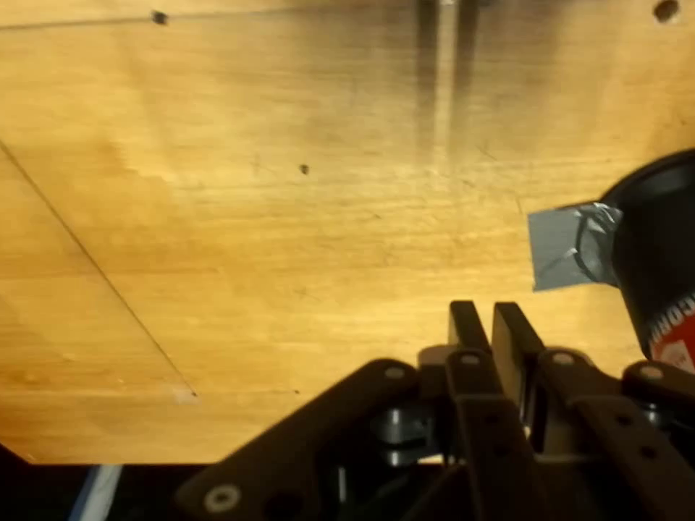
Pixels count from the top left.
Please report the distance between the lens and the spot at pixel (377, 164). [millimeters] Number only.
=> 269
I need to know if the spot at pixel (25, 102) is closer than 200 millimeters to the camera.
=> no
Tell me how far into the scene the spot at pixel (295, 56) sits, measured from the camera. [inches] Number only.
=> 9.1
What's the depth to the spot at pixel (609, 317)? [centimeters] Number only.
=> 35.0
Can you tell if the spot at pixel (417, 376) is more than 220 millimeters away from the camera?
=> no
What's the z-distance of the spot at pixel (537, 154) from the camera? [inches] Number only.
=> 10.1
